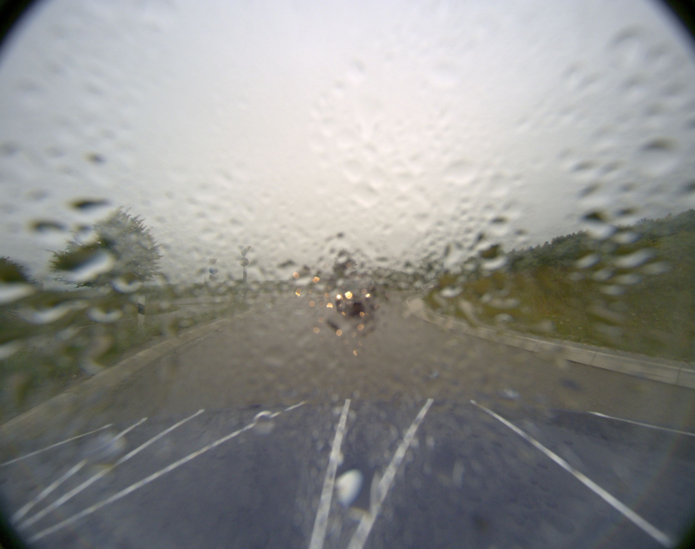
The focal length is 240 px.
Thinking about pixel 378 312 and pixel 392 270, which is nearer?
pixel 378 312

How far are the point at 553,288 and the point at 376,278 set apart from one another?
25.8 metres

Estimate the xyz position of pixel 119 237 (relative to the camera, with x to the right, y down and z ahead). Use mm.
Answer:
(-13332, -2332, 14163)

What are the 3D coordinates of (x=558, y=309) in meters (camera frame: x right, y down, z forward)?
(6.14, 0.94, 7.16)

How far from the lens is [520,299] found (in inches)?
335

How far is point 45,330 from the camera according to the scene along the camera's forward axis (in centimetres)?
706

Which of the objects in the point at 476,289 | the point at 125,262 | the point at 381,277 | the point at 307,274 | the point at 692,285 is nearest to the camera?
the point at 692,285

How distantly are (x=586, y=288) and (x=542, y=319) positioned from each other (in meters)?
3.37

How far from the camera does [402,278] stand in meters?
35.0

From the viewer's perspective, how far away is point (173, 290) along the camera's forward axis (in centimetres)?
3155

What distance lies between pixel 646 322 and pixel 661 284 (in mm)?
2853

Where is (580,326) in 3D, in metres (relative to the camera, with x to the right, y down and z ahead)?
(5.62, 1.19, 5.92)

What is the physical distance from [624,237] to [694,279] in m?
60.8

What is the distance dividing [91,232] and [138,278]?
12.2 ft

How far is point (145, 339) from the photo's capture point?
5.52m

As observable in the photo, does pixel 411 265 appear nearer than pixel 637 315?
No

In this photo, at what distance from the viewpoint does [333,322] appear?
28.8 feet

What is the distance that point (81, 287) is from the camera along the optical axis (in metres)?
13.4

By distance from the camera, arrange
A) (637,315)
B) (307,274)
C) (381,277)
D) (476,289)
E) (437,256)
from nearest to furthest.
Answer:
(637,315)
(476,289)
(307,274)
(381,277)
(437,256)

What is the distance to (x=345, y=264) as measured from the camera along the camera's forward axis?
3244cm

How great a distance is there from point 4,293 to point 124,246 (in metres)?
6.14

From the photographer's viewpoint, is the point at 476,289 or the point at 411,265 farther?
the point at 411,265

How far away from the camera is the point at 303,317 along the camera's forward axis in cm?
1027
